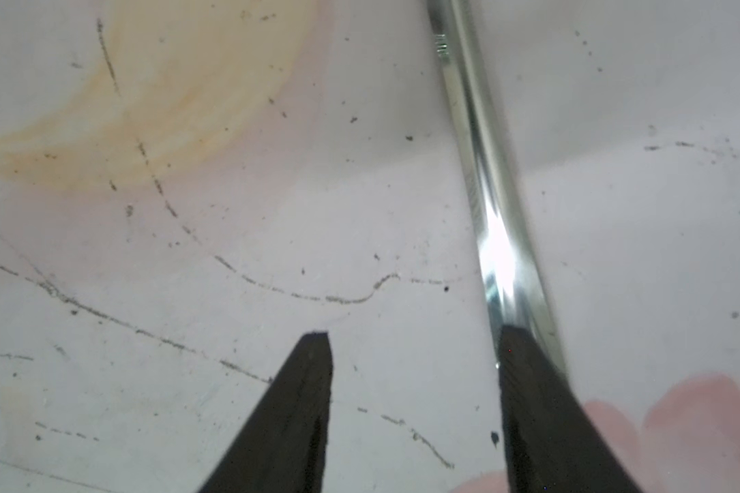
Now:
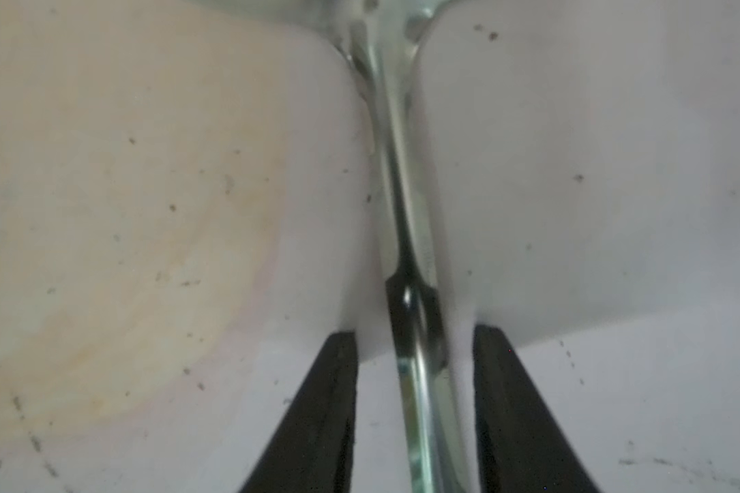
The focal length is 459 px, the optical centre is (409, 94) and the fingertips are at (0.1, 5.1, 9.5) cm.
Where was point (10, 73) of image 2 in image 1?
out of view
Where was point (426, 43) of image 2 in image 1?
out of view
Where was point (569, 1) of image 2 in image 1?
out of view
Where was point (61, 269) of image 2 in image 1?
[168, 19]
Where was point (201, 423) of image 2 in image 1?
[286, 149]
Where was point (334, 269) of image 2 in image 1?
out of view
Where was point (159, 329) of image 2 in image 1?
[247, 64]
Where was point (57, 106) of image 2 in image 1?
out of view
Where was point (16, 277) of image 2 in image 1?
[135, 31]
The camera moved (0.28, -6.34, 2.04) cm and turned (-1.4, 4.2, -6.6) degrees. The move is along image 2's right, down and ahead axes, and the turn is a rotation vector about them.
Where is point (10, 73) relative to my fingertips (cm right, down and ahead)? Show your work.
In image 1: out of view, so can't triangulate
Depth ≈ 8.6 cm
Right of the camera = (x - centre x) · depth / focal length = (10 - 409) · 8.6 / 459 = -7.5 cm
Down from the camera = (y - centre y) · depth / focal length = (73 - 94) · 8.6 / 459 = -0.4 cm
Offset = (right, down, depth) - fingertips = (-7.5, -0.4, 8.6) - (0.1, 5.1, 9.5) = (-7.6, -5.5, -0.9) cm
Between the fingers? no
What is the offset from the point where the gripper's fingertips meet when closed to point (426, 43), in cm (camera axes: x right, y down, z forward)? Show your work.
In image 1: out of view, so can't triangulate
Depth ≈ 8.4 cm
Right of the camera = (x - centre x) · depth / focal length = (426 - 409) · 8.4 / 459 = 0.3 cm
Down from the camera = (y - centre y) · depth / focal length = (43 - 94) · 8.4 / 459 = -0.9 cm
Offset = (right, down, depth) - fingertips = (0.3, -0.9, 8.4) - (0.1, 5.1, 9.5) = (0.2, -6.0, -1.1) cm
Between the fingers? no
